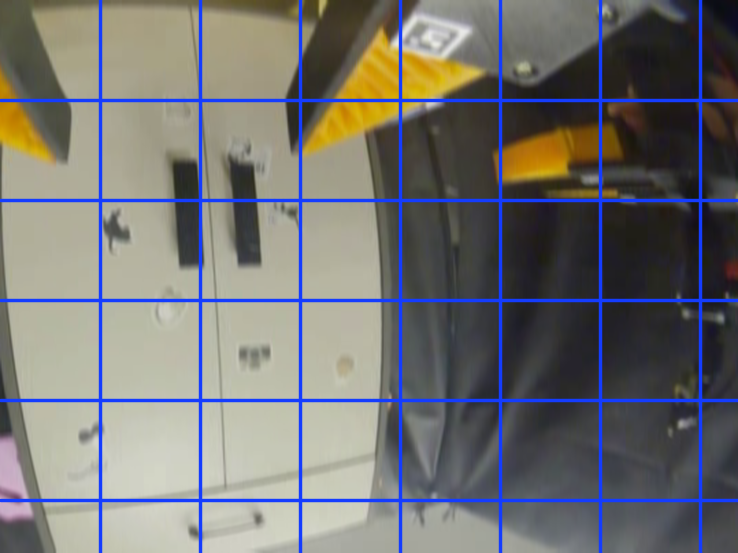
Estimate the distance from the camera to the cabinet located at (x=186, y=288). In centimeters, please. 49.7
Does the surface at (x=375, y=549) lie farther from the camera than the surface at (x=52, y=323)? Yes.
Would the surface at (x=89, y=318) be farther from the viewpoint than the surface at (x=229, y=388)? No.
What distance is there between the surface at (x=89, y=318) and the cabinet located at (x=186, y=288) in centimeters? 12.7
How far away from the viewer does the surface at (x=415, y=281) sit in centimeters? 115.6
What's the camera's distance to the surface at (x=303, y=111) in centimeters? 14.2
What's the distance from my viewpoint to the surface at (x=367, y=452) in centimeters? 65.9
